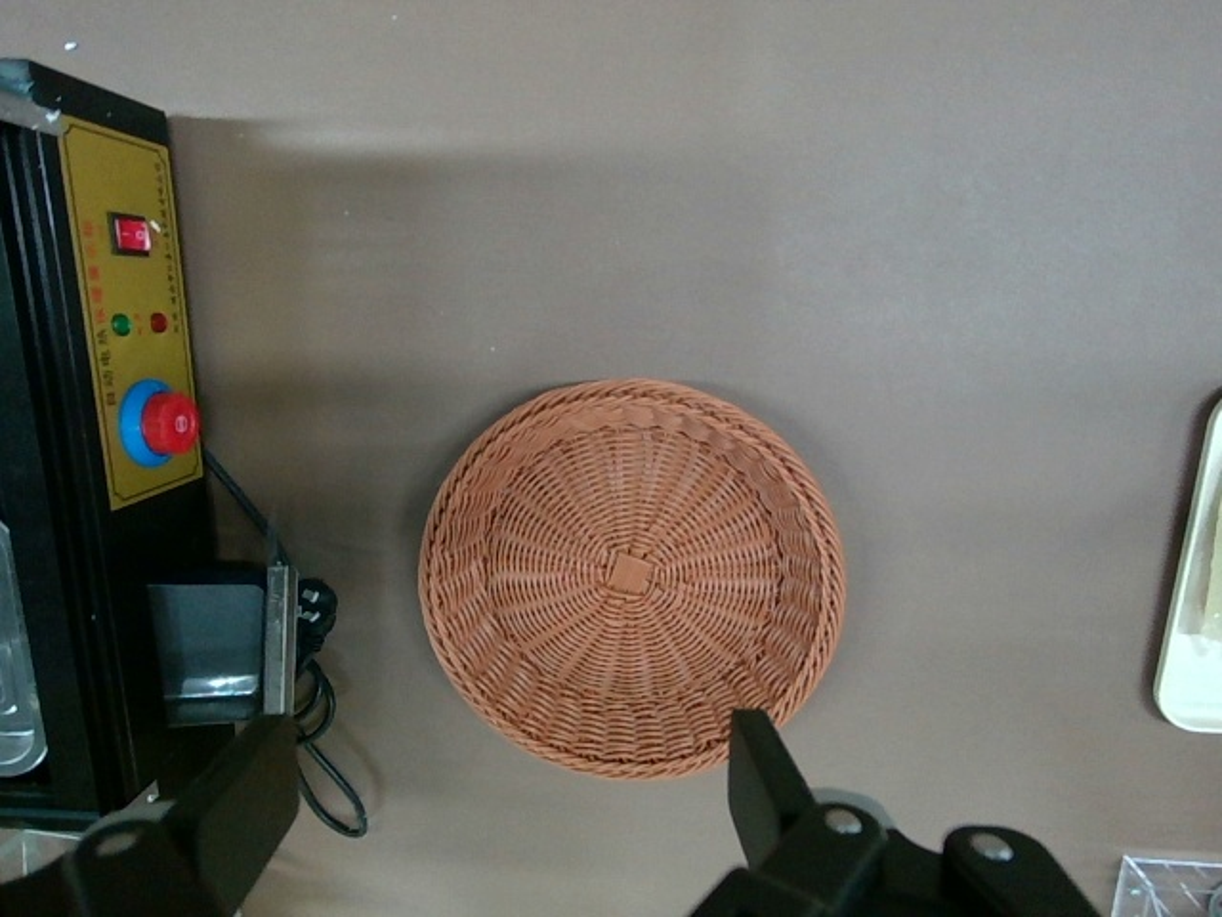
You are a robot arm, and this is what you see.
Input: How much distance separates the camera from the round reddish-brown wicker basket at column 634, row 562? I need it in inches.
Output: 21.5 in
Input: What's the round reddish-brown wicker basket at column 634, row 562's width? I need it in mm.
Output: 287 mm
